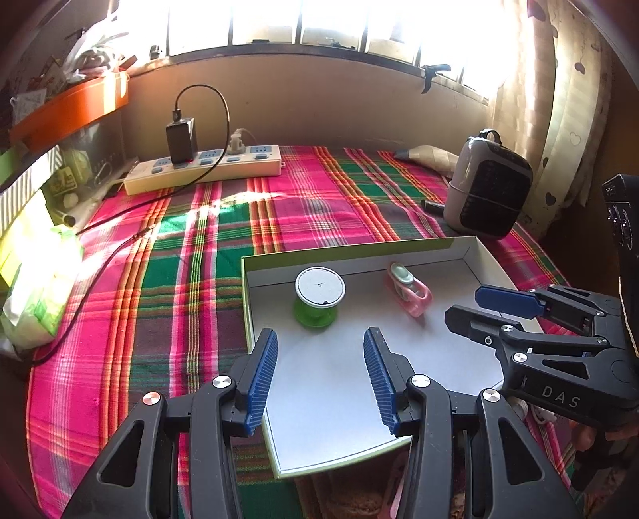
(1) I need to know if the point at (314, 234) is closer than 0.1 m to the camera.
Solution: Nope.
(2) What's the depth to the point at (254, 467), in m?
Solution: I'd say 0.110 m.
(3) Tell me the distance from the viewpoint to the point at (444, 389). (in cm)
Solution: About 6.9 cm.
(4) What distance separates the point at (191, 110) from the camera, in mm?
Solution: About 381 mm from the camera.
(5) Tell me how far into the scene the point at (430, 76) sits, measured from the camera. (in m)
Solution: It's roughly 0.401 m from the lens.
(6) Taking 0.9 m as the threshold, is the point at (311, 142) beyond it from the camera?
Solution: Nope.
